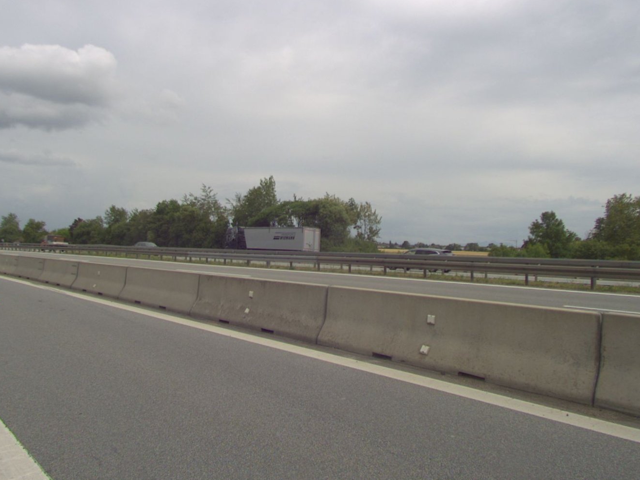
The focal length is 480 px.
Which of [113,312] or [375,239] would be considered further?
[375,239]

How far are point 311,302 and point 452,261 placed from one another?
42.9 feet

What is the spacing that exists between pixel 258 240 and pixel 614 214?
144ft

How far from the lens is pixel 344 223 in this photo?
2483 inches

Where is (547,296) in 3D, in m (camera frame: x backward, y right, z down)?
(-14.28, 6.41, 1.53)

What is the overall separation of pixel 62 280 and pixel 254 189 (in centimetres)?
6176

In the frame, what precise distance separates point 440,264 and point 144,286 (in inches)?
601

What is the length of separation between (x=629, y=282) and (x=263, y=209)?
60120mm

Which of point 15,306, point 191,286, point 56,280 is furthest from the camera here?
point 56,280

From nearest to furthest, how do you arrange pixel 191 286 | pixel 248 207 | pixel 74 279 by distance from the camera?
pixel 191 286, pixel 74 279, pixel 248 207

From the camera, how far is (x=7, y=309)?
32.6ft

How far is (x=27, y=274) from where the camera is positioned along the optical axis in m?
17.7

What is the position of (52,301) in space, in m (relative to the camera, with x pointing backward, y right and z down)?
(-11.73, -6.74, 1.50)

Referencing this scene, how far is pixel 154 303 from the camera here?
1043cm

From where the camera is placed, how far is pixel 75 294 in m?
13.2

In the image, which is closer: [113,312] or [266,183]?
[113,312]

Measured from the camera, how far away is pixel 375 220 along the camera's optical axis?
69047 millimetres

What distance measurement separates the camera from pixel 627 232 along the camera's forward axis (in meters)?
62.8

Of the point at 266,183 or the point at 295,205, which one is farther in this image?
the point at 266,183

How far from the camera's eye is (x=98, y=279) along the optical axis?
13.1 meters

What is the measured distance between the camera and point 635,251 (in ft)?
184

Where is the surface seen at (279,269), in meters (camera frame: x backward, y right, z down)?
(-26.13, -2.25, 1.58)

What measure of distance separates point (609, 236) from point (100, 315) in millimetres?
67855
